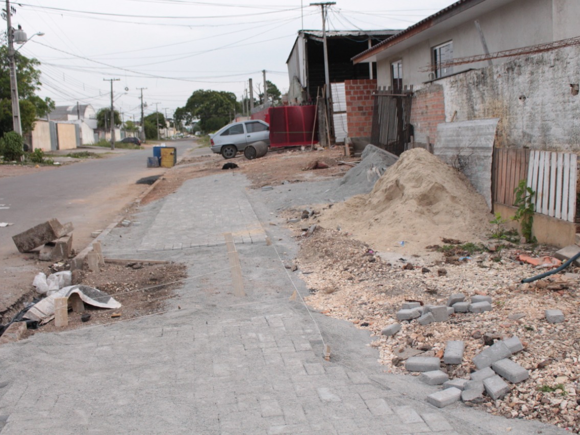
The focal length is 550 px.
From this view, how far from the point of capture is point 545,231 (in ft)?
21.4

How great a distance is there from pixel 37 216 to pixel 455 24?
1067cm

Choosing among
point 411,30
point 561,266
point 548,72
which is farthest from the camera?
point 411,30

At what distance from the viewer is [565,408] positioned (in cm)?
314

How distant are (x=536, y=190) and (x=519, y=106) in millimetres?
1594

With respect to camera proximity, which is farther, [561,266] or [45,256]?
[45,256]

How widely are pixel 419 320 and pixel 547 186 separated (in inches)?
117

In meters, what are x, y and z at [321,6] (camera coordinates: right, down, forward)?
(1.59, -10.64, 27.69)

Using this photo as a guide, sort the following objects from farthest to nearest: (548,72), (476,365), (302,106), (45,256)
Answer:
(302,106) → (45,256) → (548,72) → (476,365)

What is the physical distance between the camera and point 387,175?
9.59 metres

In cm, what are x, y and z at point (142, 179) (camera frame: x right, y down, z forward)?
(-557, -143, 2083)

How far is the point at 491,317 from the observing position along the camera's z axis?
447cm

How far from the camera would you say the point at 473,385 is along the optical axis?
11.5 ft

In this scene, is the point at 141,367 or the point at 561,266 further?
the point at 561,266

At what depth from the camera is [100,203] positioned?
48.9 feet

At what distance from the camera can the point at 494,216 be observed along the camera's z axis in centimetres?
786

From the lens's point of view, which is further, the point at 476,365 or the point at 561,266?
the point at 561,266

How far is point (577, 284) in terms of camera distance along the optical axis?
5.01 meters

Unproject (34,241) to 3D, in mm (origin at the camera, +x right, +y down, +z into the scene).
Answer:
(-3932, 369, 8492)

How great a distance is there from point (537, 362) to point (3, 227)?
34.4ft

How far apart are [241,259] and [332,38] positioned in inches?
898

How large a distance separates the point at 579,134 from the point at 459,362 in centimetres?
399

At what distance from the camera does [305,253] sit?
7.74m
